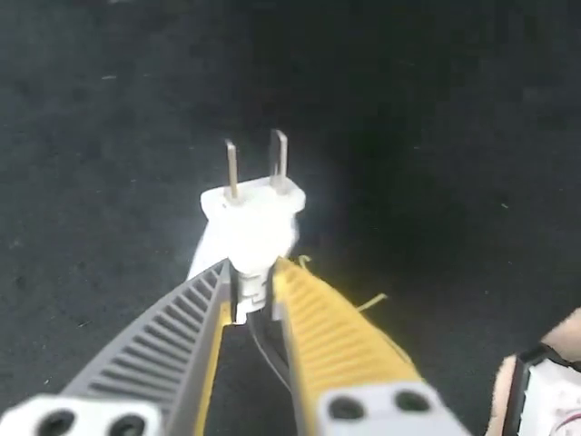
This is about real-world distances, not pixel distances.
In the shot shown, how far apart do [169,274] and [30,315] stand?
0.064 meters

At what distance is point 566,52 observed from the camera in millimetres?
149

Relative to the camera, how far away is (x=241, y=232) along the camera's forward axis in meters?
0.122

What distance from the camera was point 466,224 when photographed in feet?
0.566

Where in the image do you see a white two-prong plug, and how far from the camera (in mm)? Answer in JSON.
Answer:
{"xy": [250, 213], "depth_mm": 121}

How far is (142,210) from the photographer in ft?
0.543

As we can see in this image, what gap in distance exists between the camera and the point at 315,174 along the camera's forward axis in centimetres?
16.3

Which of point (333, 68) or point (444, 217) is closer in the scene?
point (333, 68)

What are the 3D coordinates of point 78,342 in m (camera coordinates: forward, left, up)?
(0.186, 0.090, -0.059)

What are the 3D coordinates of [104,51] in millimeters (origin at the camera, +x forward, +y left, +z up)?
(144, 61, 56)

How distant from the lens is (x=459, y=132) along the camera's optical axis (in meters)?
0.158

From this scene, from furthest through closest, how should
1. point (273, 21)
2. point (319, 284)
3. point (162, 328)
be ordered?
point (273, 21) > point (319, 284) > point (162, 328)

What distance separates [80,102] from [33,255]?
0.068m

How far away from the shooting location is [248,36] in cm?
14.4

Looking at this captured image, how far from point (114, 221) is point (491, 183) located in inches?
5.98

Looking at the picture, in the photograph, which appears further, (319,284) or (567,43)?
(567,43)

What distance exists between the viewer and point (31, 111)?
150 mm

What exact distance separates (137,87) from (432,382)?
0.187 metres
